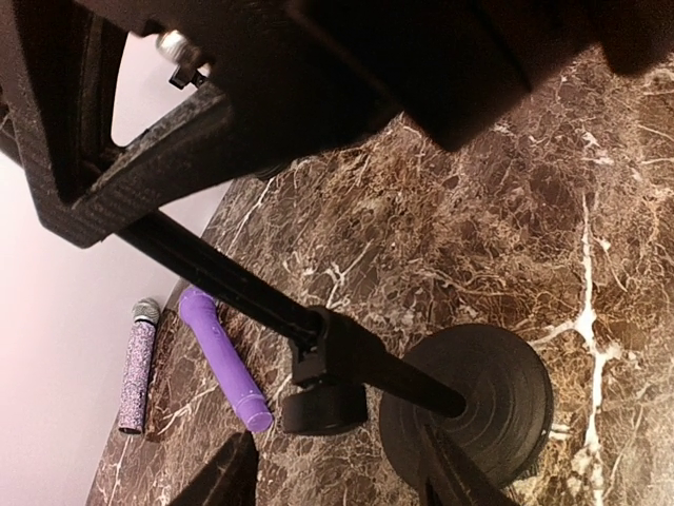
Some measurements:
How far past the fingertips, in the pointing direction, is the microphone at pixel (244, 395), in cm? 15.9
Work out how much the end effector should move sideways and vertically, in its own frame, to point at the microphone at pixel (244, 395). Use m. left: 0.077, then down: 0.148
